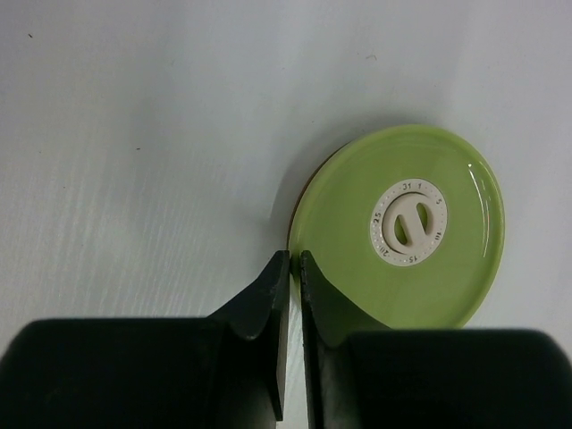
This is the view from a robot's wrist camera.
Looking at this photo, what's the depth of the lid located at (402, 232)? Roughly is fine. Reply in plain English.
I'd say 164 mm.
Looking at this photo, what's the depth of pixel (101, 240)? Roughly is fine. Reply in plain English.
I'd say 135 mm.
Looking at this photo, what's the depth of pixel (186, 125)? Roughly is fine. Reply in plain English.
I'd say 136 mm.
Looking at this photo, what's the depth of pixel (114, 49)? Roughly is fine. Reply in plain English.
I'd say 124 mm.
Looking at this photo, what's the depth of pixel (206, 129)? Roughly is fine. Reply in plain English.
I'd say 139 mm.
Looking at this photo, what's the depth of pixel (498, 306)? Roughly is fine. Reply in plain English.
I'd say 204 mm.
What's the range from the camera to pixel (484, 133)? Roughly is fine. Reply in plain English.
178 mm, roughly.
